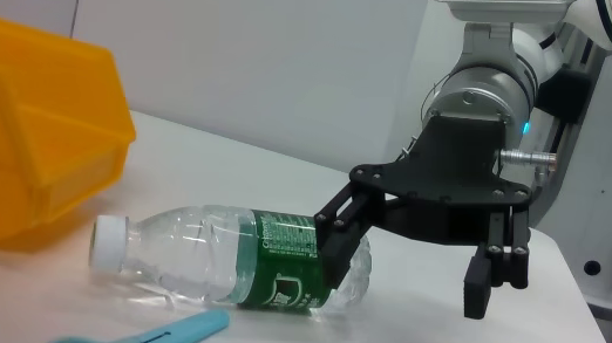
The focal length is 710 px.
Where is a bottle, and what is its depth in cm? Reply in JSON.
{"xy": [217, 254], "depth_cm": 42.4}
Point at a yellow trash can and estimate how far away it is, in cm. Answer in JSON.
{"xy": [55, 100], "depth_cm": 54.8}
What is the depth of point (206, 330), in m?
0.402
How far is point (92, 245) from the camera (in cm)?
42.3
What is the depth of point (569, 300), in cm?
59.8
